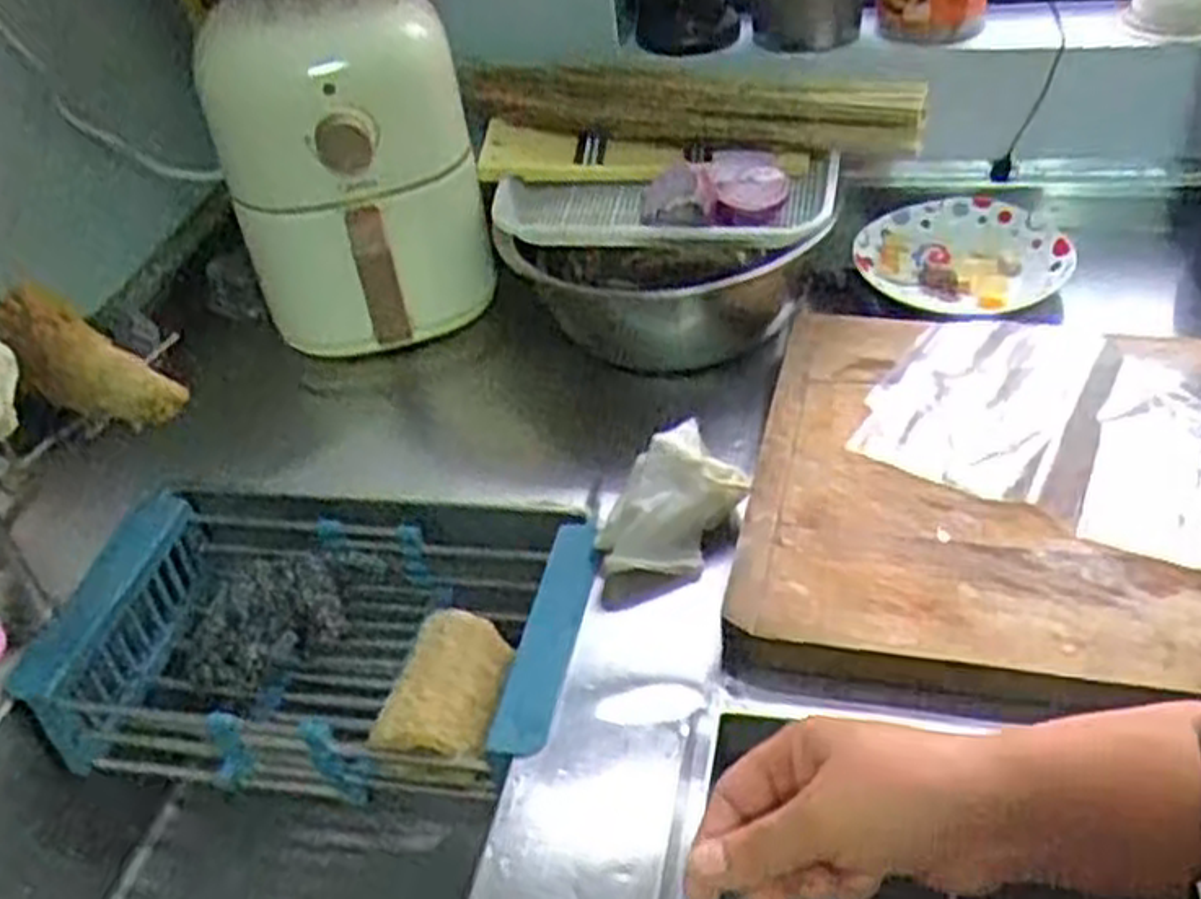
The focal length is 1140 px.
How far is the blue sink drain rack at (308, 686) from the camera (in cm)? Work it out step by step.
Edges: (27, 645), (567, 672)
True size ≈ 39.3 cm
Size in the image = √((567 − 27)² + (672 − 645)²) = 541 px
Distance = focal length × true size ÷ size in the image = 1140 × 39.3 ÷ 541 = 82.8 cm
